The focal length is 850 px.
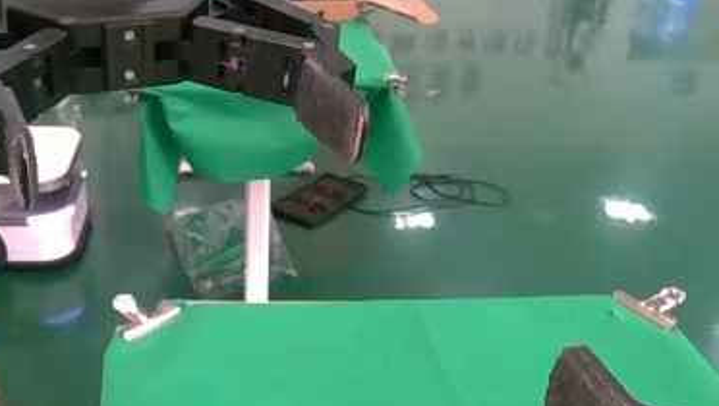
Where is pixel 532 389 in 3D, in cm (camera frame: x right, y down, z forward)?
(17.3, 19.2, 88.3)

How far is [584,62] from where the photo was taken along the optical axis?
4381mm

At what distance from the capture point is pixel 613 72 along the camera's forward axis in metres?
4.257

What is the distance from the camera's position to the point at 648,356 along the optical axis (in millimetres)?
957

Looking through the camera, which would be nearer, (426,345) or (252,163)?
(426,345)

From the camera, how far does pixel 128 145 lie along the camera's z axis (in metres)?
3.538

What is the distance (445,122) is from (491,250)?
99.1cm

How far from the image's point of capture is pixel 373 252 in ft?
8.846

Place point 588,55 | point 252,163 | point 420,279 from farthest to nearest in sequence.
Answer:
point 588,55
point 420,279
point 252,163

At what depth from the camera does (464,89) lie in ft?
13.026

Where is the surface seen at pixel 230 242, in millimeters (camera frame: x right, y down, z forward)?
(-425, 130, 2755)

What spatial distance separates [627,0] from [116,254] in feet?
11.922

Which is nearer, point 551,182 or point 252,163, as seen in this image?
point 252,163

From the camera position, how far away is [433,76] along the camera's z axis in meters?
4.114

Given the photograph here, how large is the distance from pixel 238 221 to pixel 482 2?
2.741 m

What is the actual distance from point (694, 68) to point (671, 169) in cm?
117.6

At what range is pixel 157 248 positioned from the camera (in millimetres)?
2827

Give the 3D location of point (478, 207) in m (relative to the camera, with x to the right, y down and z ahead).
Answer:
(0.390, 0.026, 3.005)

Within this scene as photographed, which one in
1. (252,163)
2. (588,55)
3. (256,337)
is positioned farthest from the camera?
(588,55)

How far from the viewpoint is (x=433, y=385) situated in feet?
2.858

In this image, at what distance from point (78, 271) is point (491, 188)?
148.0 cm

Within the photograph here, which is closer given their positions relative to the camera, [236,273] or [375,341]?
[375,341]

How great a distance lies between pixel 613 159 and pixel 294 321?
2.685 m
